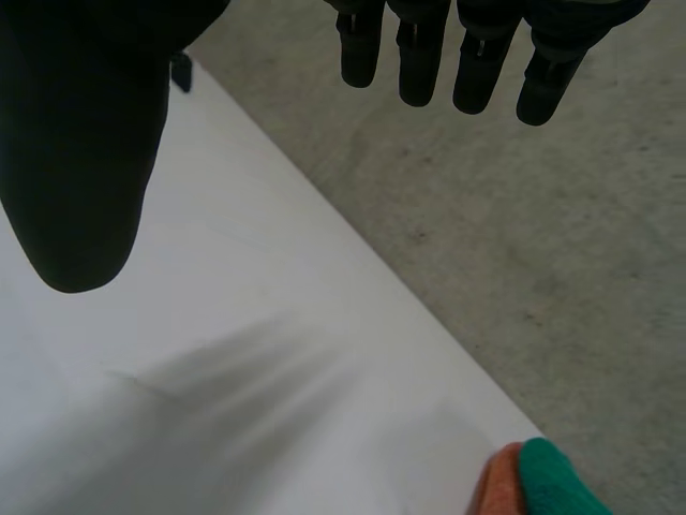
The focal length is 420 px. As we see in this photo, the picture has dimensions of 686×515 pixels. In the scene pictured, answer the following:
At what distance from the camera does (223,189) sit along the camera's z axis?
0.49m

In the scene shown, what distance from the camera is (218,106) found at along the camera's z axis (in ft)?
2.33

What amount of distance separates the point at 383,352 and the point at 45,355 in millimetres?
326

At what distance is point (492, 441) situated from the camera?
489mm

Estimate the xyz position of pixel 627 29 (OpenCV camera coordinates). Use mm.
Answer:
(376, -292, 545)

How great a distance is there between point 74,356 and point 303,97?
2.059ft

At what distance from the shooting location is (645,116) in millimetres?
544

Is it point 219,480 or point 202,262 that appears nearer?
point 219,480

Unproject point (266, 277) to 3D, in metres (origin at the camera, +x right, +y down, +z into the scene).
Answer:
(-0.071, 0.023, 0.414)

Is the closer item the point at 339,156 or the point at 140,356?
the point at 140,356

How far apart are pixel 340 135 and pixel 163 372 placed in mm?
557

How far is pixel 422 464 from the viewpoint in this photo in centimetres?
36.5

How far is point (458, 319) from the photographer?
0.67 metres

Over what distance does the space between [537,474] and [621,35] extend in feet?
1.80

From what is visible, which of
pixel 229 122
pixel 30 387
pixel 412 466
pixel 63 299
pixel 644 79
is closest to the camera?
pixel 30 387

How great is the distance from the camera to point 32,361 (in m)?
0.21

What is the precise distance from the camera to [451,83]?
0.64m

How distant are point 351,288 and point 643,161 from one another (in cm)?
41.9

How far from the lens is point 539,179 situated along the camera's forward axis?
60.4 cm

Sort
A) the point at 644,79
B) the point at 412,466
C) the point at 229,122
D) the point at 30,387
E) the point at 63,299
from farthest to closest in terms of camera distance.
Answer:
1. the point at 229,122
2. the point at 644,79
3. the point at 412,466
4. the point at 63,299
5. the point at 30,387

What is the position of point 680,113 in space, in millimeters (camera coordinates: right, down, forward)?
(431, -178, 529)

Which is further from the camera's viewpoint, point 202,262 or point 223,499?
point 202,262
